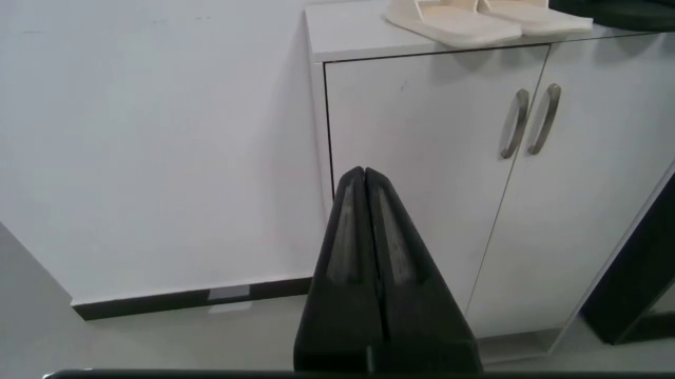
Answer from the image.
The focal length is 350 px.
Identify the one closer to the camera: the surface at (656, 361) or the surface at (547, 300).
the surface at (547, 300)
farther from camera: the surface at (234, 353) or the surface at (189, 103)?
the surface at (234, 353)
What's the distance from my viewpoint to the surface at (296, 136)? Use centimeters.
54.4 centimeters
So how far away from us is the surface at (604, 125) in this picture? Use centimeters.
36.2 centimeters
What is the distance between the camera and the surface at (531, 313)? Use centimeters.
63.5 centimeters
